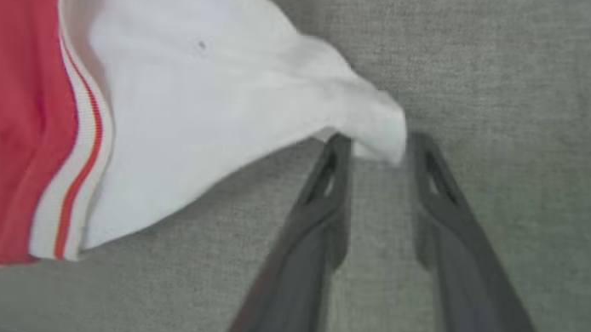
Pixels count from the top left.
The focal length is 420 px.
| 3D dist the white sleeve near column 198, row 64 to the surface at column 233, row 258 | 7.3 cm. |
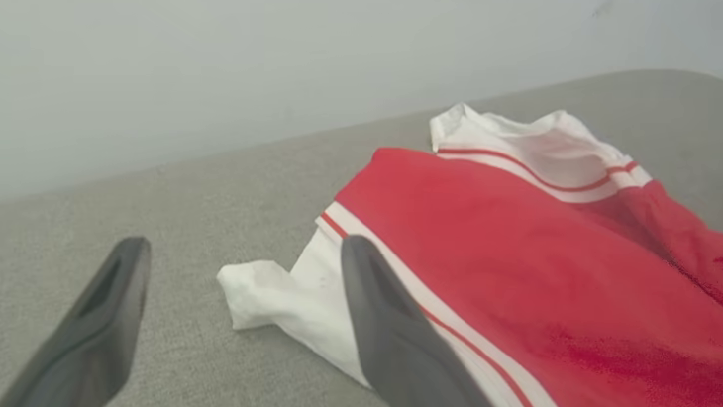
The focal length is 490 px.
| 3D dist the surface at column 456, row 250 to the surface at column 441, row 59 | 43.9 cm. |
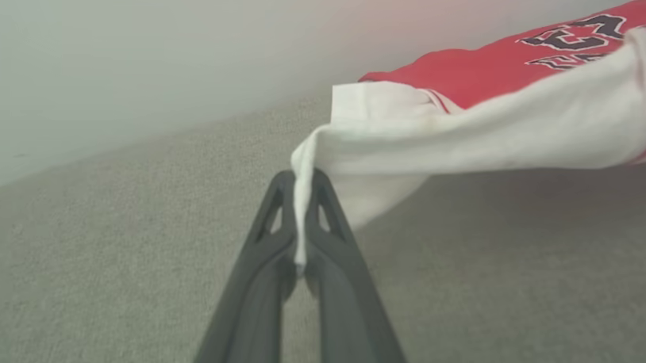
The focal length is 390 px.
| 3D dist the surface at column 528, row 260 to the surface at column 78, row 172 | 32.4 cm. |
